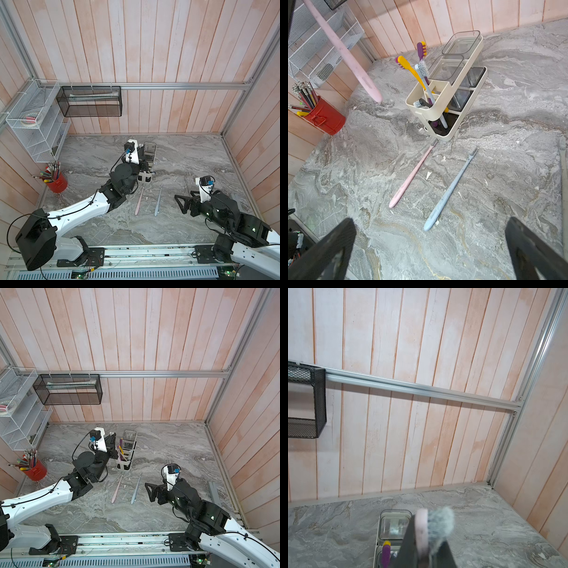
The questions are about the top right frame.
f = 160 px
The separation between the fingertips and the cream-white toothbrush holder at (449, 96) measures 270 millimeters.
